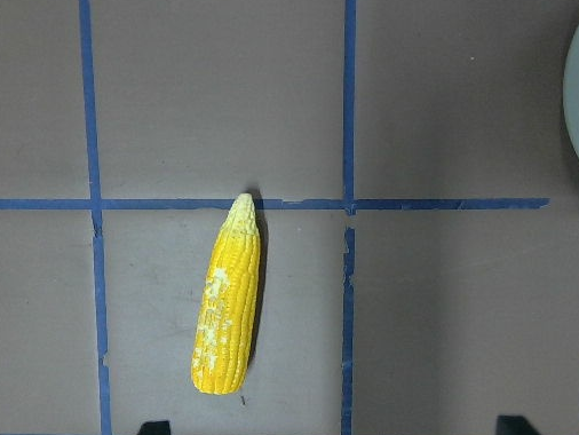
depth of pixel x=113, y=72
Answer:
49 centimeters
Is the corn less than 32 centimeters out from the lens? (Y/N)
Answer:
N
Give an estimate of the distance between the blue tape lines @ x=101, y=308 and pixel x=73, y=119.
Answer:
18 centimeters
Work out how far pixel x=120, y=430 is from the camera's viewpoint.
Answer:
52 centimeters
